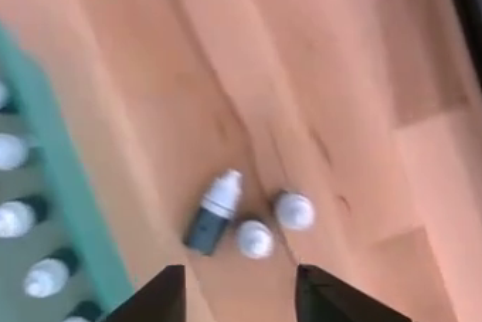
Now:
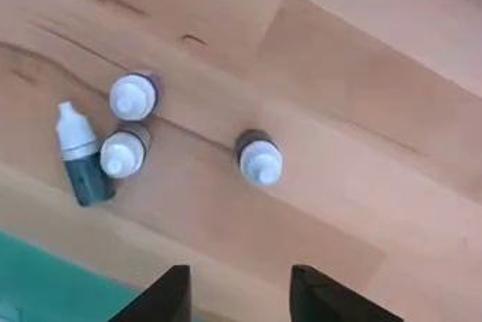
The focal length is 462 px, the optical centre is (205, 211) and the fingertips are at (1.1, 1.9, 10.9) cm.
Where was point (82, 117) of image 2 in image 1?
[239, 190]
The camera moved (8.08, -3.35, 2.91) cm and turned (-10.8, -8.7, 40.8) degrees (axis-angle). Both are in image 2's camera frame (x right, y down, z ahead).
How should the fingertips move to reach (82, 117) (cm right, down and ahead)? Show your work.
In image 1: (239, 190)
Lens distortion: small
With the camera's turn undone = (239, 190) rotated by (10.8, 8.7, -40.8) degrees = (253, 64)
Parallax in x = 253 - 82 = 171 px
Pixels from centre = 253 - 205 = 48 px
Depth = (focal length * move right - pixels from centre * move ahead) / parallax = (462 * 8.08 - 48 * 2.91) / 171 = (3732.96 - 139.68) / 171 = 3593.28 / 171 = 21.0 cm
Right of the camera = (x - centre x) * depth / focal length = (82 - 205) * 21.0 / 462 = -5.6 cm
Down from the camera = (y - centre y) * depth / focal length = (117 - 211) * 21.0 / 462 = -4.3 cm
Offset = (right, down, depth) - fingertips = (-5.6, -4.3, 21.0) - (1.1, 1.9, 10.9) = (-6.7, -6.2, 10.1) cm
Between the fingers? no
